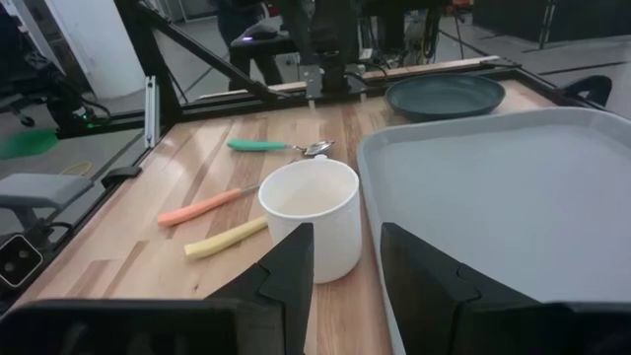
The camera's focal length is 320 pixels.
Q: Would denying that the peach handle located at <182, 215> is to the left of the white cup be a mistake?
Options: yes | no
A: yes
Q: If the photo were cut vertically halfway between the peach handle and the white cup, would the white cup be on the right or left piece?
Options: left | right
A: right
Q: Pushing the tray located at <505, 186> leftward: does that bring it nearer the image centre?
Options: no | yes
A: yes
